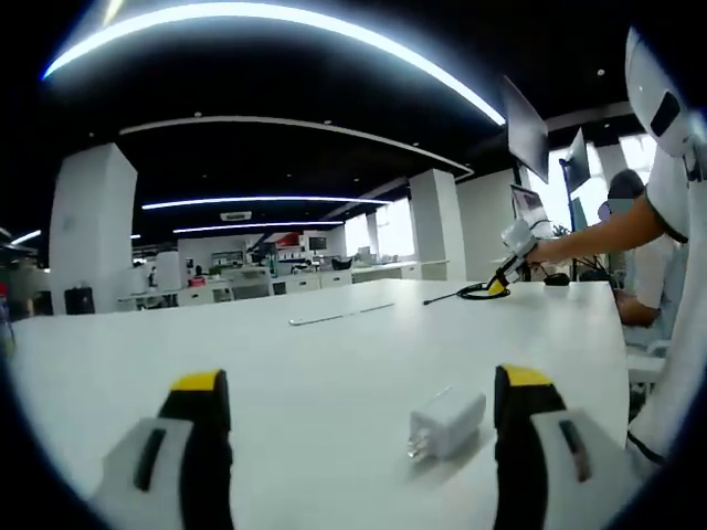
Give me the range from the camera to the desk at <309, 364>. Use a full sentence.
The depth of the desk at <309, 364> is 0.29 metres.
What depth would a depth sensor at the camera report for point <180, 197>? Use a full sentence.
In camera coordinates, point <180, 197> has a depth of 3.60 metres.
Which is the closer of the two, point <450, 180> or point <367, 197>? Use a full sentence.
For point <450, 180> versus point <367, 197>, closer to the camera is point <450, 180>.
